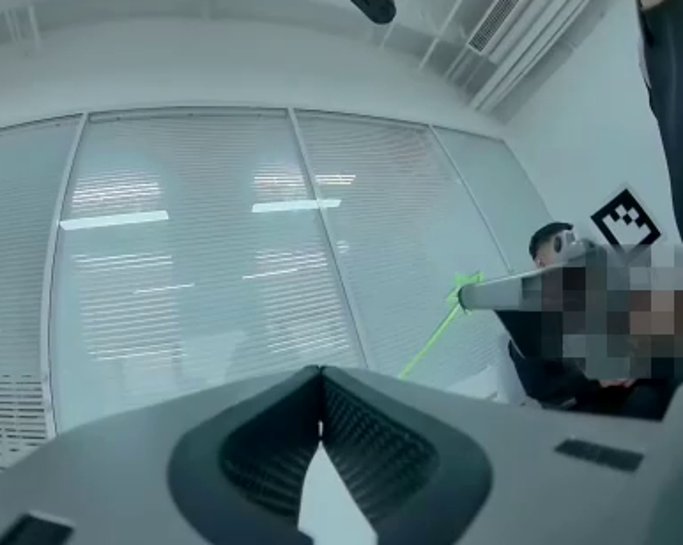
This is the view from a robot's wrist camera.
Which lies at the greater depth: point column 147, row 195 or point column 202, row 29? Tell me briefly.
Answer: Point column 202, row 29, by depth.
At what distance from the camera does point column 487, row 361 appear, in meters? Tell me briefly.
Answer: Approximately 1.2m.
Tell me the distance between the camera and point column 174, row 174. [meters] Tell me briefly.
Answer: 1.0m or so.
